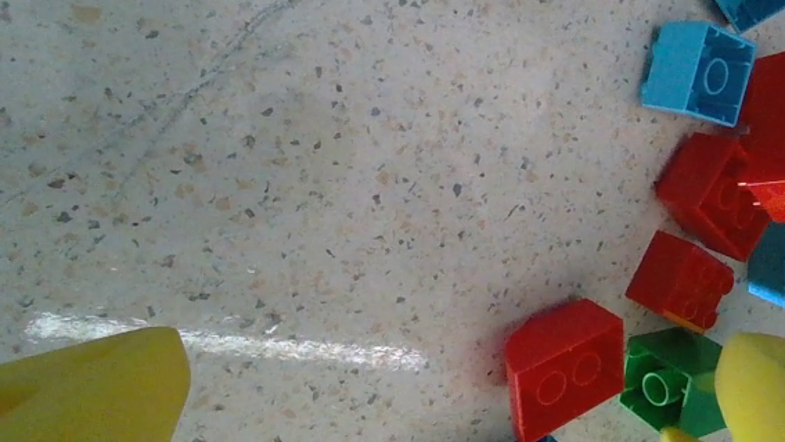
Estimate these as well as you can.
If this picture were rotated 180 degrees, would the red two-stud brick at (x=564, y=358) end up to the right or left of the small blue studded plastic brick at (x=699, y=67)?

Right.

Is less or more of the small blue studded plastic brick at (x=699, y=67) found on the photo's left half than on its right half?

Less.

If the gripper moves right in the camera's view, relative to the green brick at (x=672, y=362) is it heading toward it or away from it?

Toward it.

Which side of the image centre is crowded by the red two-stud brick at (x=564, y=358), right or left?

Right.

